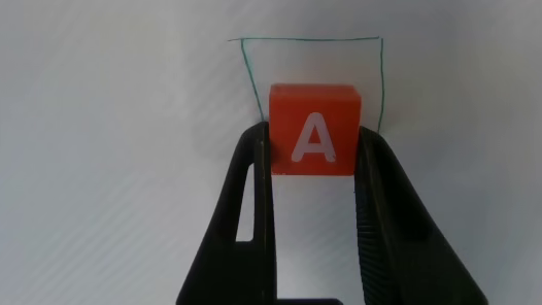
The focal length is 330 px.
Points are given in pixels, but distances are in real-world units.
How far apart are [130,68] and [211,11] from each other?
3.7 cm

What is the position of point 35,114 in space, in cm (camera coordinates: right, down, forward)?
(-9.2, -1.5, 13.2)

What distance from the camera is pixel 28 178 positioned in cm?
14.4

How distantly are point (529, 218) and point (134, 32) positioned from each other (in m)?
0.170

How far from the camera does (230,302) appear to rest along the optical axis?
0.221 feet

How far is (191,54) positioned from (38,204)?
0.328 feet

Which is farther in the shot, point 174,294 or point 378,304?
point 174,294

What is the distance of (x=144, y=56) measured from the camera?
0.390 ft

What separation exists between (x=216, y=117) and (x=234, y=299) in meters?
0.074

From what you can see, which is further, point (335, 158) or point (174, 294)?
point (174, 294)

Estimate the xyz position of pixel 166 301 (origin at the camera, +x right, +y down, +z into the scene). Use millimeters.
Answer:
(-52, 75, 168)

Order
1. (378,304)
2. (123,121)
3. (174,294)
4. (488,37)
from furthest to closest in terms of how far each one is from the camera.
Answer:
(174,294), (123,121), (488,37), (378,304)

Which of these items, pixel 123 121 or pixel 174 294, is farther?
pixel 174 294

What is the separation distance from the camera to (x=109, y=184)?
0.467 ft

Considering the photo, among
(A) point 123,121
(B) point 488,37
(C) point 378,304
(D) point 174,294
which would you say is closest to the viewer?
(C) point 378,304

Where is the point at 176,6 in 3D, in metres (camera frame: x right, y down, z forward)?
(-0.031, -0.049, 0.111)

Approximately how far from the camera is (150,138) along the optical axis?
13.2 cm

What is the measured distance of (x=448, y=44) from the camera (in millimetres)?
109

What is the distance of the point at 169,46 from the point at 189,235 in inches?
3.20

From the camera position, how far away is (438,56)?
0.111 meters

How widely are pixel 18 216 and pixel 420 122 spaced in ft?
0.582

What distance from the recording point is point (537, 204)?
131 millimetres

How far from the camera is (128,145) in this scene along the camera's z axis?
0.441ft
